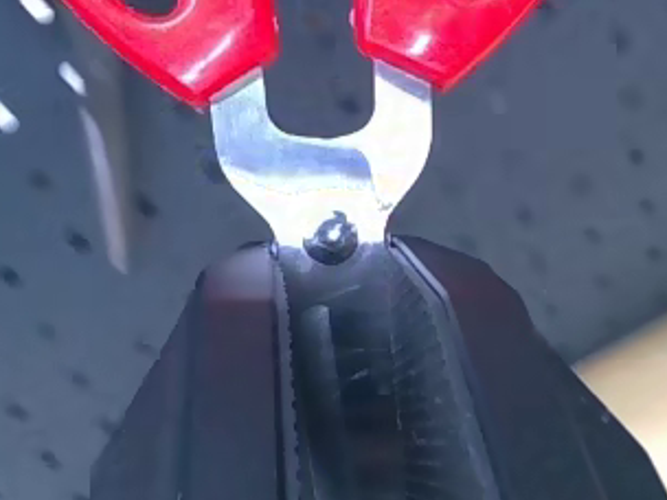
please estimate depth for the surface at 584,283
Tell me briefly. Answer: The camera is 0.341 meters from the surface at 584,283.
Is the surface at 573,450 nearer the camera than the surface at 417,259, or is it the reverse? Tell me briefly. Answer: The surface at 573,450 is nearer.
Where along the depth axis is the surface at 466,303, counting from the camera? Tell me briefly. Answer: Close to 0.082 meters.
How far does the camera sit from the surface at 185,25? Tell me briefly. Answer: I'd estimate 0.098 meters.
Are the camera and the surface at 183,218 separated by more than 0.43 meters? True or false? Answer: false
